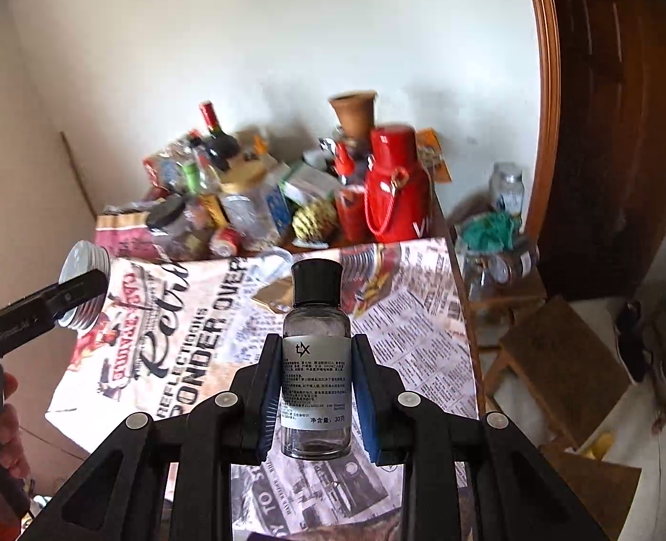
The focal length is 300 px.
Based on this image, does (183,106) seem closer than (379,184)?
No

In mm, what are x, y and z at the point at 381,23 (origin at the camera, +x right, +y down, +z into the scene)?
(119, -548, 478)

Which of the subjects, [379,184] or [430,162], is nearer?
[379,184]

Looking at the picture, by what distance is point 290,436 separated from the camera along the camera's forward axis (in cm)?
10.9

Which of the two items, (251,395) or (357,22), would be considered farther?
(357,22)

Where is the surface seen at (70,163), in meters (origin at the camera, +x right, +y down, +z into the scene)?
(-0.985, -0.416, 0.729)

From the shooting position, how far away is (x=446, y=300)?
1.304ft

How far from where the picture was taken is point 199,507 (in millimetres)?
40

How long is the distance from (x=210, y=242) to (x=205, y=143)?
0.21m

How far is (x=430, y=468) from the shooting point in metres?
0.05

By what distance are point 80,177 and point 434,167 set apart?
4.002 ft

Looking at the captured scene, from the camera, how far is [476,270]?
68.3 centimetres

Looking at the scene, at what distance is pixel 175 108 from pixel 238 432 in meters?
0.86

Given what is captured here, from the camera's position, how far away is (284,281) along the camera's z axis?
48.8 centimetres

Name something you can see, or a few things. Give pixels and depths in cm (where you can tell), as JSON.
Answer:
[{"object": "newspaper-print cloth", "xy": [417, 318], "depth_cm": 38.8}, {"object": "wooden stool", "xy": [560, 367]}, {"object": "small clear bottle", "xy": [316, 385]}, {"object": "tin", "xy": [83, 261], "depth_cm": 16.5}]

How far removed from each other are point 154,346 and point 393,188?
1.529 feet

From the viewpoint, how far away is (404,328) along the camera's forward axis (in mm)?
381

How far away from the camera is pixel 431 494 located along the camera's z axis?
4.6 cm
